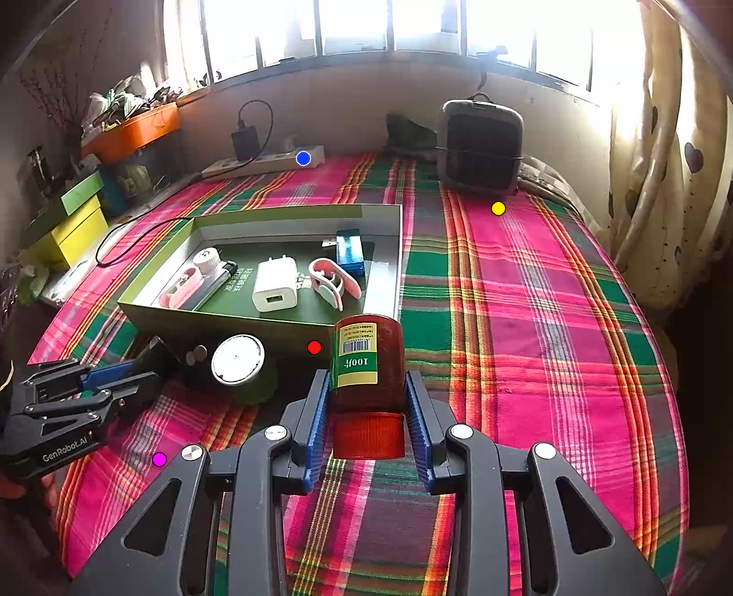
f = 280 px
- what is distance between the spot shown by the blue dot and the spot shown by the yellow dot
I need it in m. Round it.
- About 0.34 meters
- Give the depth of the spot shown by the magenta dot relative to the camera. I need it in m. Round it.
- About 0.13 meters
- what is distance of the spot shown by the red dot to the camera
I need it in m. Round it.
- About 0.17 meters
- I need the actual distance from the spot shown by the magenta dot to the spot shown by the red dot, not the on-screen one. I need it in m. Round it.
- About 0.13 meters
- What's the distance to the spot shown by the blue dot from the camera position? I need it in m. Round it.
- About 0.44 meters
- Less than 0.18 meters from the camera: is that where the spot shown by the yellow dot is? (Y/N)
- N
